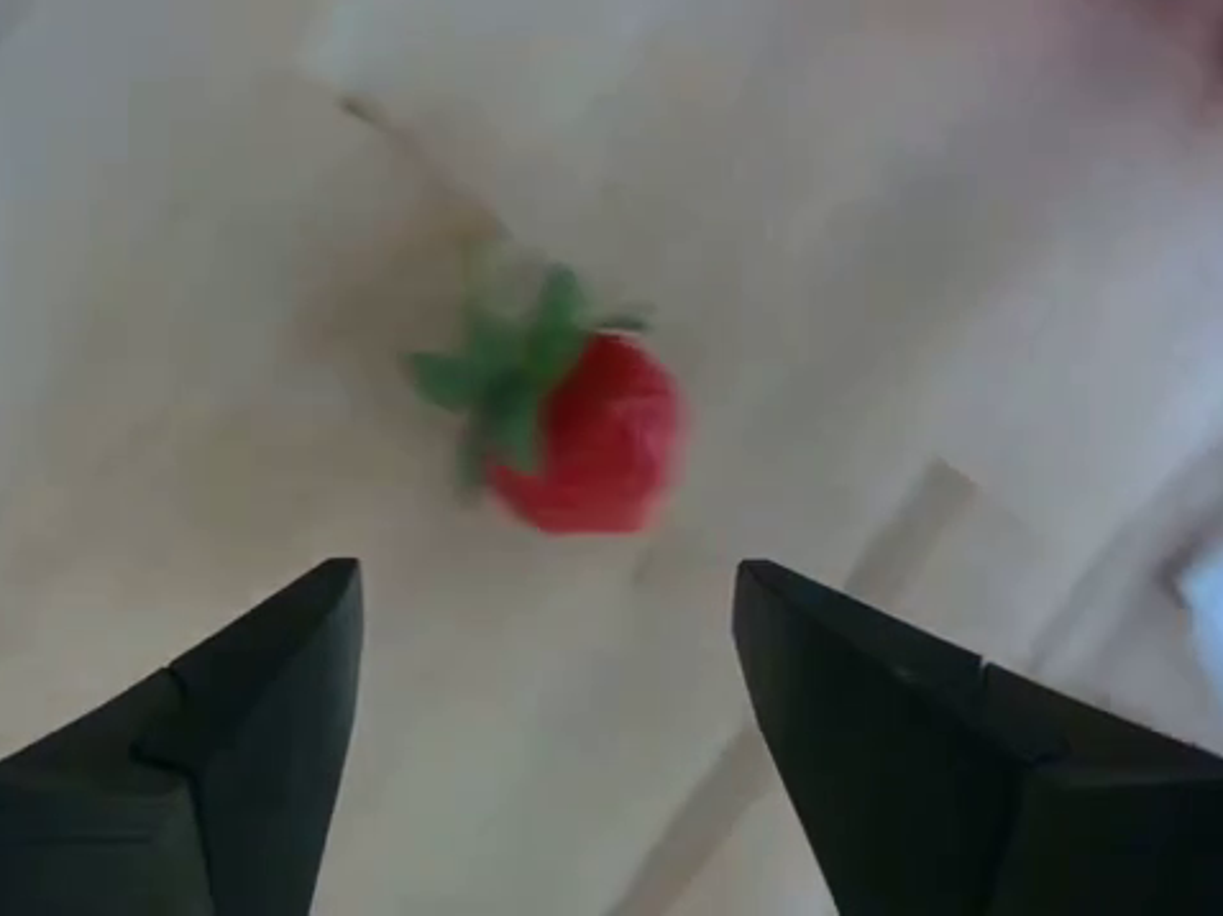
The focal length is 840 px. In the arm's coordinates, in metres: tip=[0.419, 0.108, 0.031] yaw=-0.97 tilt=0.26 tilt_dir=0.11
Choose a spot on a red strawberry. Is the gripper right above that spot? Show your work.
Red strawberry: at (566, 436)
Going straight down, the gripper lands at: (527, 532)
Gap right in the image ~ 0.003 m
Gap up in the image ~ 0.019 m
Image right, in the arm's axes = (cos(yaw), sin(yaw)) = (cos(-0.97), sin(-0.97)) = (0.565, -0.825)
Image up, in the arm's axes = (-sin(yaw), cos(yaw)) = (0.825, 0.565)
Move = gap right * image right + gap up * image up = 0.003 * (0.565, -0.825) + 0.019 * (0.825, 0.565) = (0.017, 0.008) m
Target = tip + move = (0.419, 0.108) + (0.017, 0.008) = (0.436, 0.116) m
Length of the move = sqrt(0.017**2 + 0.008**2) = 0.019 m
Lined up (within 0.02 m)? 0.019 < 0.02, so yes
